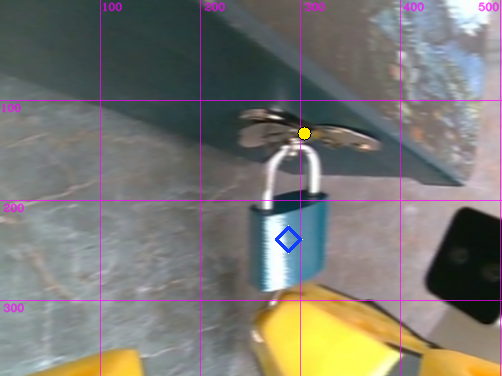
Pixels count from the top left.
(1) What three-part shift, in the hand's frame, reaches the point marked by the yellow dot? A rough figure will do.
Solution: 1 centimetre right, then 3 centimetres up, then 5 centimetres forward
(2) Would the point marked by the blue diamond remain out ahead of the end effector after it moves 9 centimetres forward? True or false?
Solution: false
